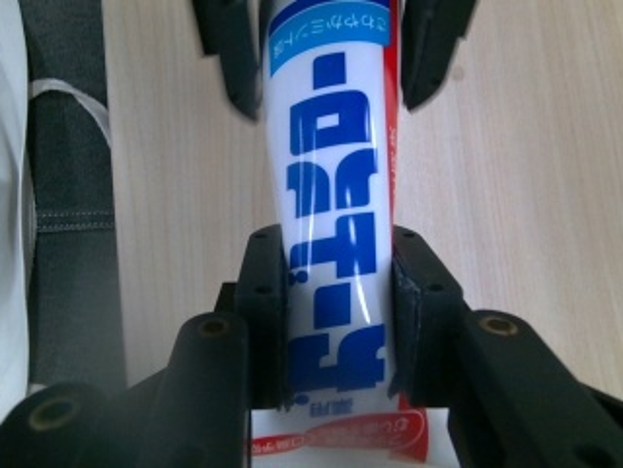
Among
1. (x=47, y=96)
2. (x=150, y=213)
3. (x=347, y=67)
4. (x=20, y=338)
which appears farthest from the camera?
(x=47, y=96)

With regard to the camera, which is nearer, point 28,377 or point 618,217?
point 618,217

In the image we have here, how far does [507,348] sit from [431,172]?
0.126 meters

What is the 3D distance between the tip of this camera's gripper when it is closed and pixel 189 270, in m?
0.082

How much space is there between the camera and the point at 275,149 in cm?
8.2

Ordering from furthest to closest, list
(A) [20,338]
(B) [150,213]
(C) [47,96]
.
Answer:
1. (C) [47,96]
2. (A) [20,338]
3. (B) [150,213]

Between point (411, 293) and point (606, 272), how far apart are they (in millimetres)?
147

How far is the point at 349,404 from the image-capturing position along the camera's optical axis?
79 millimetres

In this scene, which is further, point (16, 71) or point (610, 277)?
point (16, 71)

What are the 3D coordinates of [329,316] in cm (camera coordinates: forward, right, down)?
(7.8, 0.3, 1.5)

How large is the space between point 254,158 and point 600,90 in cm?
15.0

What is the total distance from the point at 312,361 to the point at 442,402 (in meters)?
0.025

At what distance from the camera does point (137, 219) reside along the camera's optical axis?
0.569ft

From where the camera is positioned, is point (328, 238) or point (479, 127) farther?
point (479, 127)

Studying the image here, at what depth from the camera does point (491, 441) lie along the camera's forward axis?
5.9 cm

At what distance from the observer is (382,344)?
79 millimetres

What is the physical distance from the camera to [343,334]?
0.078m

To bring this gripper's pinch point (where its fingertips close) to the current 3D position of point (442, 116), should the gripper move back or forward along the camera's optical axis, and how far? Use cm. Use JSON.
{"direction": "forward", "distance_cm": 7.0}

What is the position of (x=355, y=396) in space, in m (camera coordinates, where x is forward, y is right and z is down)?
(0.079, 0.008, 0.030)

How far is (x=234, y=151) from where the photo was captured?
0.589 feet

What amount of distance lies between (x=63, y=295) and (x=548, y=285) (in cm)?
23.8

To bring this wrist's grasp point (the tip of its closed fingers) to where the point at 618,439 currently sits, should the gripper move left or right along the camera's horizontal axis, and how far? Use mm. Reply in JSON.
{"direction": "right", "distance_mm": 30}

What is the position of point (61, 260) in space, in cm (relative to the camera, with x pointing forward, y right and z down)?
(22.8, -13.8, 1.5)

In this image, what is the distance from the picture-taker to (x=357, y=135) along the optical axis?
7.6 centimetres

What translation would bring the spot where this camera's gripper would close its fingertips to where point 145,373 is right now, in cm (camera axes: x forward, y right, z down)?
(5.7, -7.2, 5.0)

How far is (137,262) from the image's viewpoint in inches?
6.77

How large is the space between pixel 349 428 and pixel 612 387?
0.151m
